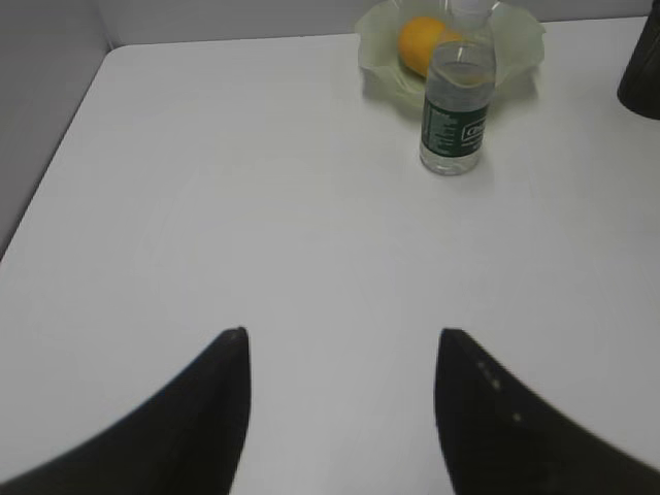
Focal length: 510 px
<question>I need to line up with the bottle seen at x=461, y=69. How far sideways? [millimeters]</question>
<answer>104 millimetres to the right</answer>
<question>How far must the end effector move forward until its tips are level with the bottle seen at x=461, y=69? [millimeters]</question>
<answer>342 millimetres</answer>
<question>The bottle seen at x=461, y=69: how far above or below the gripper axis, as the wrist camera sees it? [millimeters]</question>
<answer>45 millimetres up</answer>
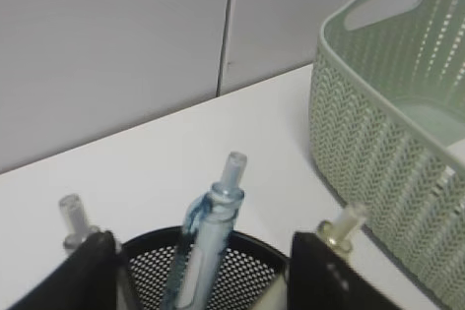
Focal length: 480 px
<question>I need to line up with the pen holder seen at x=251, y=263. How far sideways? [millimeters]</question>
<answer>17 millimetres to the right</answer>
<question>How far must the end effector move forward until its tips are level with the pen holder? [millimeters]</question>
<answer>30 millimetres</answer>
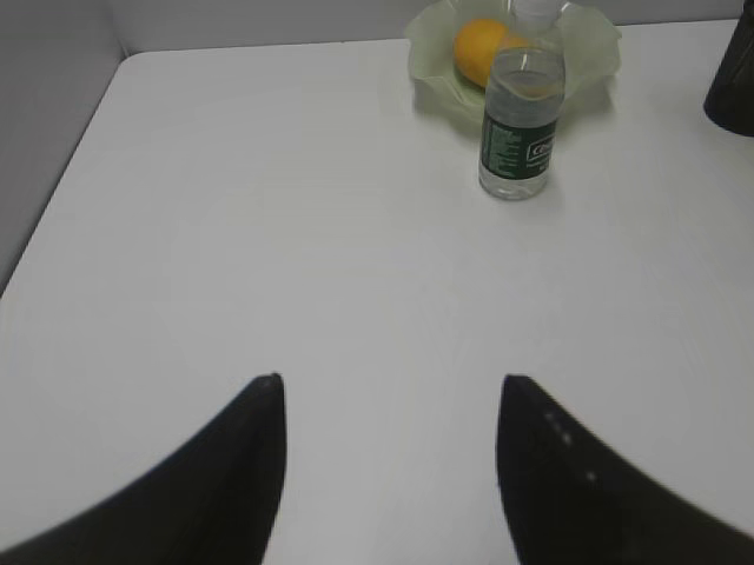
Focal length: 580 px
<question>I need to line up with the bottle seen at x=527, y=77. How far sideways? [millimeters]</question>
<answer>104 millimetres to the right</answer>
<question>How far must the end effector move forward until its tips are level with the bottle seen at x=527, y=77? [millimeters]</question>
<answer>342 millimetres</answer>
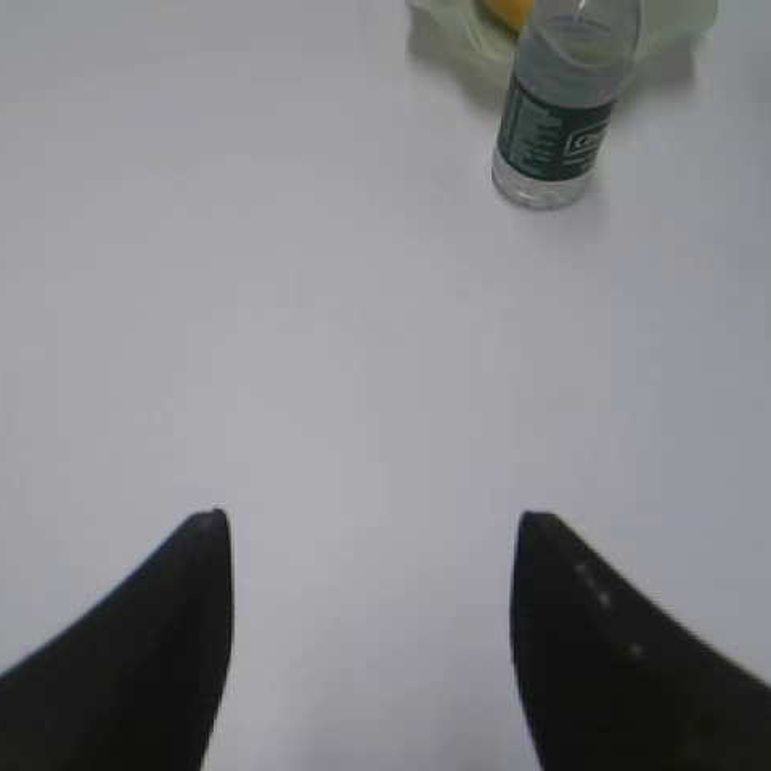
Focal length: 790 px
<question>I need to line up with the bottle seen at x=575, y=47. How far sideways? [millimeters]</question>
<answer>105 millimetres to the right</answer>
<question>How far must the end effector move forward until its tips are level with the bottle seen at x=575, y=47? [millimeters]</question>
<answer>319 millimetres</answer>
